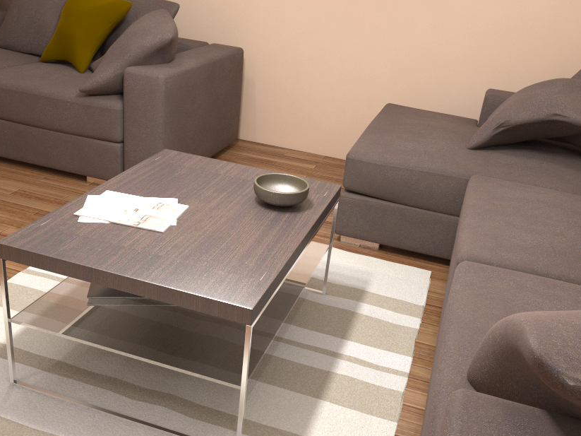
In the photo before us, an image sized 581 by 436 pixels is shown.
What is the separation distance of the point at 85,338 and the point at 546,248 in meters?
1.67

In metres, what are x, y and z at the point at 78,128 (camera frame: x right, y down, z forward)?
(-1.26, -0.53, 3.74)

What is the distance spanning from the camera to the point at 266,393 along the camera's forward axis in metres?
2.27

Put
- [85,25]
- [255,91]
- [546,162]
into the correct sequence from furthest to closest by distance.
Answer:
[255,91]
[85,25]
[546,162]

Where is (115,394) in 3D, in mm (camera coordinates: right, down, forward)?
(-611, 616, 2189)

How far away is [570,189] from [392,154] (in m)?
0.88

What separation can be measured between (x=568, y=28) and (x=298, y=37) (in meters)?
1.84

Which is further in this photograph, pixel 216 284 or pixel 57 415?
pixel 57 415

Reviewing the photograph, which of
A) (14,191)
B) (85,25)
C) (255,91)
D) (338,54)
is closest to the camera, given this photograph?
(14,191)

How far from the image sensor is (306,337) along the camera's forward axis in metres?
2.62

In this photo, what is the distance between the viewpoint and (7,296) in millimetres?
2047

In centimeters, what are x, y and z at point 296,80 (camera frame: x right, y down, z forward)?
(4, -104, 475)

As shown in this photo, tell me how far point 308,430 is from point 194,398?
0.42 metres

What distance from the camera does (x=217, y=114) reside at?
4315mm

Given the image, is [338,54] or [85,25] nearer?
[85,25]

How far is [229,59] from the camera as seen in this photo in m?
4.33

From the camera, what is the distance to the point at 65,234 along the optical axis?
2.05 meters

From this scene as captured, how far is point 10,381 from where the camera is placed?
2.18 metres

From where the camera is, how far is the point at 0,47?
460 centimetres

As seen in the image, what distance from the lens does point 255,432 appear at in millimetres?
2095

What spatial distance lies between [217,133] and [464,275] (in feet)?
8.74

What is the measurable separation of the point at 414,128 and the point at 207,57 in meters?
1.42

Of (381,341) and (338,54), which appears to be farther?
(338,54)
